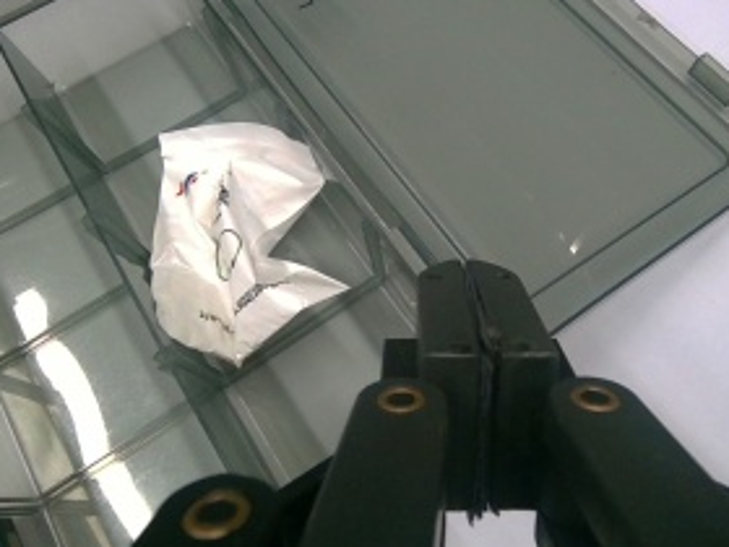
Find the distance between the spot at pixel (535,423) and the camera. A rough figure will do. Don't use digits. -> eight centimetres
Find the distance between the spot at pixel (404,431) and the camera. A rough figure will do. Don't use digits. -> seven centimetres
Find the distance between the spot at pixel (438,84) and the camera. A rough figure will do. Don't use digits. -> twenty-two centimetres
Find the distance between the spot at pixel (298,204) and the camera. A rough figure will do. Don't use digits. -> eighteen centimetres
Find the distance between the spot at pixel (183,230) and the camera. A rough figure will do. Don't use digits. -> twenty centimetres
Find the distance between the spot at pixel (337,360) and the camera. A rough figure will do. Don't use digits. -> eighteen centimetres
